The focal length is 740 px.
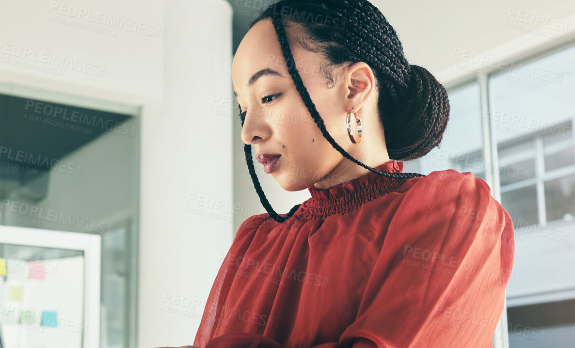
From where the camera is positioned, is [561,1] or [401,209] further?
[561,1]

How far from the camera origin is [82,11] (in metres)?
4.14

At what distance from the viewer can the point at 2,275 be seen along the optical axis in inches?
147

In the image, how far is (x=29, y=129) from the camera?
3987 mm

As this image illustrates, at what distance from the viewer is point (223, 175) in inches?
171

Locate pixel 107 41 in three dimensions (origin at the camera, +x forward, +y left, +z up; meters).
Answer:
(4.21, 1.03, 0.75)

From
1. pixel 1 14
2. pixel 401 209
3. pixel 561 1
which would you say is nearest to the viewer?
pixel 401 209

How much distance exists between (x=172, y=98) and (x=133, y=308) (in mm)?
1231

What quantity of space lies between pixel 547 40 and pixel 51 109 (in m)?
2.60

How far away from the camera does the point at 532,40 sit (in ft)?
11.3

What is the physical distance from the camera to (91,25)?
13.7ft

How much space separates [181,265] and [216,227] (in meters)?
0.31

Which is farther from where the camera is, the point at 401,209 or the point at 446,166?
the point at 446,166

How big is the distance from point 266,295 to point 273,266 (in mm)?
48

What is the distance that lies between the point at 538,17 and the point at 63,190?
2.54 m

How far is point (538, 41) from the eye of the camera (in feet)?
11.2

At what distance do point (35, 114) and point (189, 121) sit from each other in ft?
2.79

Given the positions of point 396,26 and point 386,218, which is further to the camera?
point 396,26

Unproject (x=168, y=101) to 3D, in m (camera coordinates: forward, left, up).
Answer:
(4.29, 0.69, 0.42)

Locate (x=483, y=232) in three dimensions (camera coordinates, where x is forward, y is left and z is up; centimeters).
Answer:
(81, -21, -6)

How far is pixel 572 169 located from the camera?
3.38m

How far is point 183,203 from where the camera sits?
415cm

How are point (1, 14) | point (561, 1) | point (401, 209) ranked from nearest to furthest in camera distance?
point (401, 209), point (561, 1), point (1, 14)
